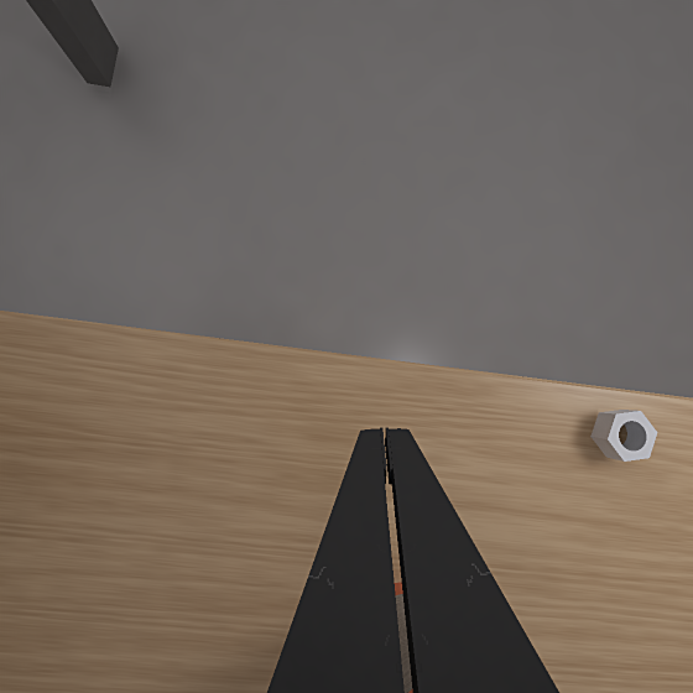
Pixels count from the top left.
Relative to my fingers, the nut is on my right.
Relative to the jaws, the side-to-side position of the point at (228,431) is 0.090 m left.
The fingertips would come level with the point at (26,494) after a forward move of 0.053 m.
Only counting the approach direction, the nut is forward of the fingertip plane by 0.090 m.
